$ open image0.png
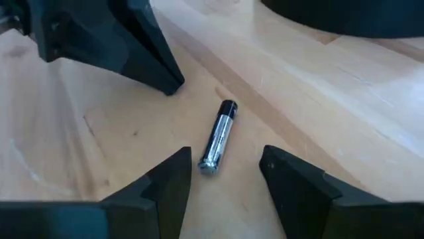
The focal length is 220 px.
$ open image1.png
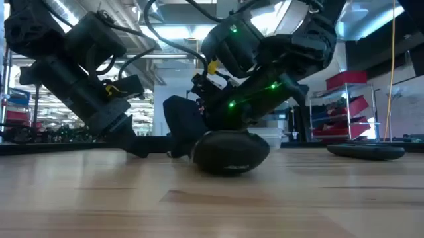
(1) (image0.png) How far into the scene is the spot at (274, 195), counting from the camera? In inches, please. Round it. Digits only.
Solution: 4
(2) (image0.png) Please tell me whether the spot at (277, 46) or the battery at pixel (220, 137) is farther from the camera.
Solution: spot at (277, 46)
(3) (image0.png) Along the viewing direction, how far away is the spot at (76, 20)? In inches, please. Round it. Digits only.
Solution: 4
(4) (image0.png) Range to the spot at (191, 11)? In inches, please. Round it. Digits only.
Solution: 9
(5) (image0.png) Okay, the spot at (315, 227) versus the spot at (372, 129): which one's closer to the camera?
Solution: spot at (315, 227)
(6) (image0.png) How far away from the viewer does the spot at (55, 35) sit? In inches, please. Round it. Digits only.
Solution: 5
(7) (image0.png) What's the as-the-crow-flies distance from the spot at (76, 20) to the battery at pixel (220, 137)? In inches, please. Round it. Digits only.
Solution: 4
